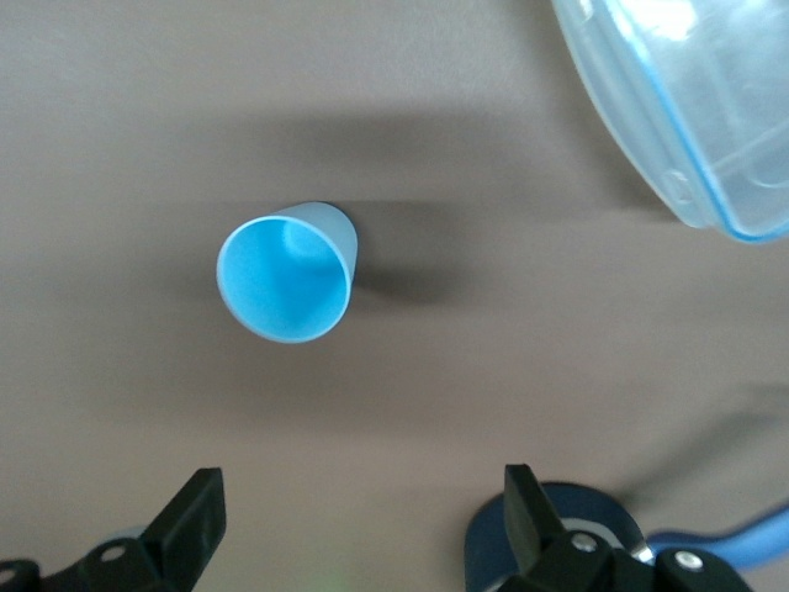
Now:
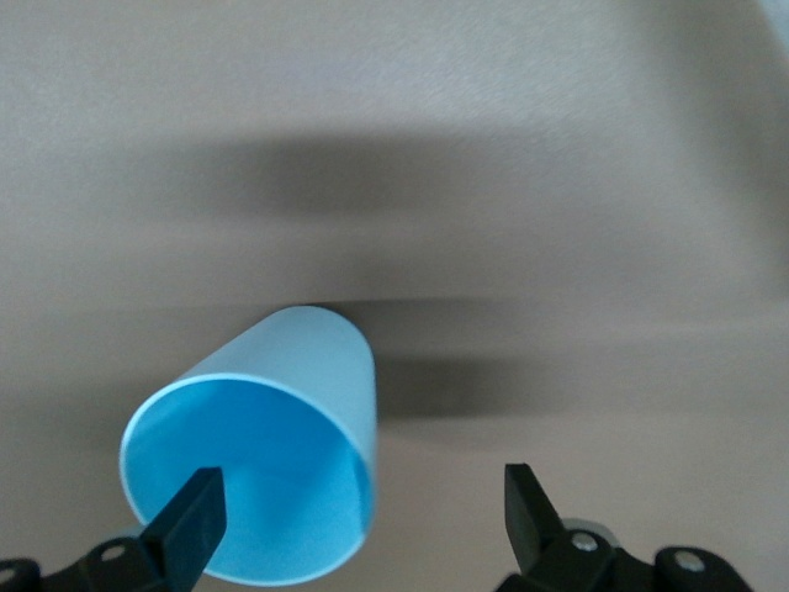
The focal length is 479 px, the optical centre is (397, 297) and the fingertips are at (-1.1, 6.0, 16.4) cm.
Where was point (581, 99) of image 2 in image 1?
[485, 78]
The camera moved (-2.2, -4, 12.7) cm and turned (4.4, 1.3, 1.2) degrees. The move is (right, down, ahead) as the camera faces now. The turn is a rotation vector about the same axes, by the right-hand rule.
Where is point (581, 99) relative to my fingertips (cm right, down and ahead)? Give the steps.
In image 1: (485, 78)
Lens distortion: small
With the camera's turn undone = (485, 78) rotated by (-4.4, -1.3, -1.2) degrees = (467, 120)
Disparity in x = 467 - 581 = -114 px
Pixels from centre = 467 - 397 = 70 px
Depth = (focal length × move right - pixels from centre × move ahead) / disparity = (479 × (-2.2) - 70 × 12.7) / (-114) = (-1053.8 - 889) / (-114) = -1942.8 / (-114) = 17.0 cm
Right of the camera = (x - centre x) × depth / focal length = (581 - 397) × 17.0 / 479 = 6.5 cm
Down from the camera = (y - centre y) × depth / focal length = (99 - 297) × 17.0 / 479 = -7.0 cm
Offset = (right, down, depth) - fingertips = (6.5, -7.0, 17.0) - (-1.1, 6.0, 16.4) = (7.6, -13.0, 0.6) cm
Would the fingertips close on that exact spot? no
